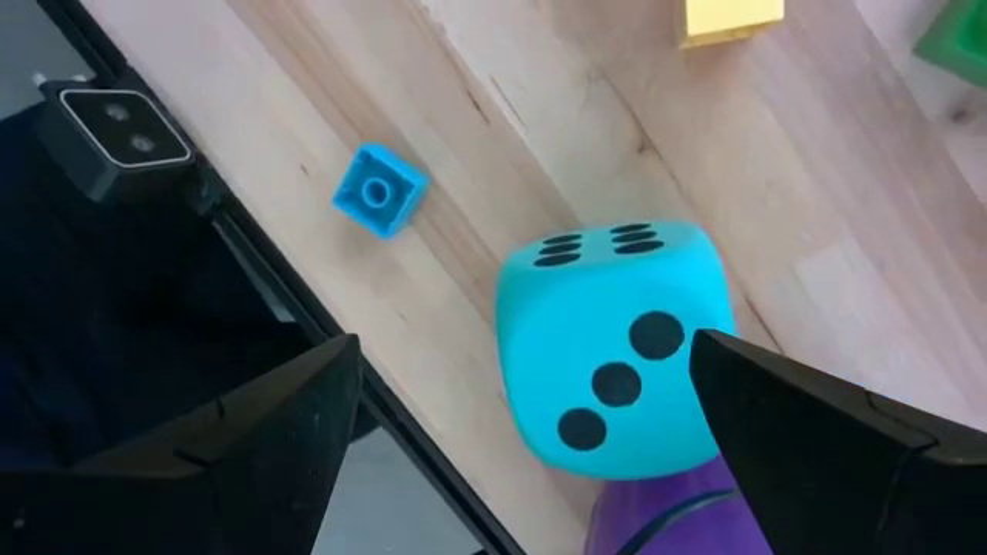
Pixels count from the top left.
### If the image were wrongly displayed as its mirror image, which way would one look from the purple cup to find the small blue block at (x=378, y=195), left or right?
right

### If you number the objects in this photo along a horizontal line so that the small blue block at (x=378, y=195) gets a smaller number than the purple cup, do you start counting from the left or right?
left

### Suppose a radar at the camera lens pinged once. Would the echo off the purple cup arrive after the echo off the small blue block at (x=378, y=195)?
no

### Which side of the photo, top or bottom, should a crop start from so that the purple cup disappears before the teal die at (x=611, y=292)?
bottom

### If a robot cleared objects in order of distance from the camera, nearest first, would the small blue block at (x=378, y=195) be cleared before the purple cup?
no

